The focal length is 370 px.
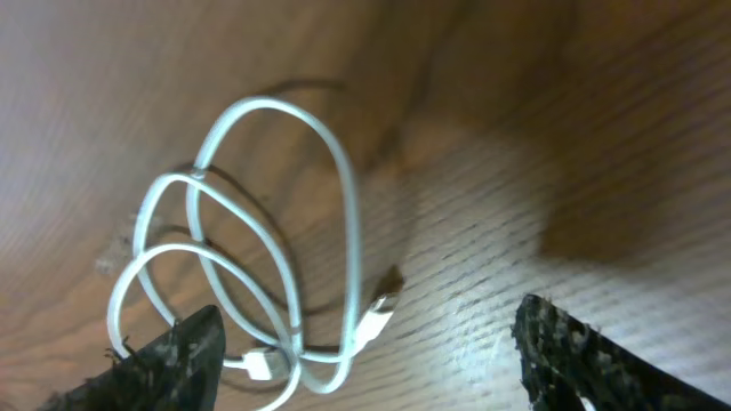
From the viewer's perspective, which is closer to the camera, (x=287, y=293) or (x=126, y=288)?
(x=287, y=293)

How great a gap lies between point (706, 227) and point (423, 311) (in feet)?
0.27

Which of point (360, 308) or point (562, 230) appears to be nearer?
point (562, 230)

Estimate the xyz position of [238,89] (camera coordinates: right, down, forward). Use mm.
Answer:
(-48, -44, 143)

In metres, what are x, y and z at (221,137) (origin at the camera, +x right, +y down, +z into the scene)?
(-0.059, -0.028, 0.154)

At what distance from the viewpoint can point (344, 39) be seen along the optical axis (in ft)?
0.39

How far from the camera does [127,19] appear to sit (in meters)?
0.16

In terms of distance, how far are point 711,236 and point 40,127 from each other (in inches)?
12.11

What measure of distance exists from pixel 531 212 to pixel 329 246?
0.07 meters

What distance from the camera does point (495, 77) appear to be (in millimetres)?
101

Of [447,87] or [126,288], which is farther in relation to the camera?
[126,288]

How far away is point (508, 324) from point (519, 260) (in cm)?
2.2

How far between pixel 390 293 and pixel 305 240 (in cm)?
3.9

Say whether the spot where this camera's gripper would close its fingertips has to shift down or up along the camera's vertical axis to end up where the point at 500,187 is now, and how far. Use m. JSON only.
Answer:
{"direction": "up", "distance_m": 0.040}

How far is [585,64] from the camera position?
0.09 metres

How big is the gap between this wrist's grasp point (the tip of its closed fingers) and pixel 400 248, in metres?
0.04

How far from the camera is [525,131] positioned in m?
0.10

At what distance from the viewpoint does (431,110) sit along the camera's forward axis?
0.11m

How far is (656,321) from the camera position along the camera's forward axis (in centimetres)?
9.8

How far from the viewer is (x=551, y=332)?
0.08 m

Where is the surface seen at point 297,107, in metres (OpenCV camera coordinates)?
(-0.023, -0.034, 0.133)

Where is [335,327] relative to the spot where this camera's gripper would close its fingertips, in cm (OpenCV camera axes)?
(-1.1, 1.6, 5.7)

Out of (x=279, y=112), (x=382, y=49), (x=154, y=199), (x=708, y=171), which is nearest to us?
(x=708, y=171)

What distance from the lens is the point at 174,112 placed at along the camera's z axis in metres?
0.16

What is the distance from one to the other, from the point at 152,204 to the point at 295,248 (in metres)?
0.09

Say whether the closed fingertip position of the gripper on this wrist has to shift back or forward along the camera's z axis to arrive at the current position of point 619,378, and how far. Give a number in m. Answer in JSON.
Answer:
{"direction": "back", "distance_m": 0.036}

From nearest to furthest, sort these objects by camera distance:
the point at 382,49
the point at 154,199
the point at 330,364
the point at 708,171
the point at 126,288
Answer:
the point at 708,171, the point at 382,49, the point at 330,364, the point at 154,199, the point at 126,288
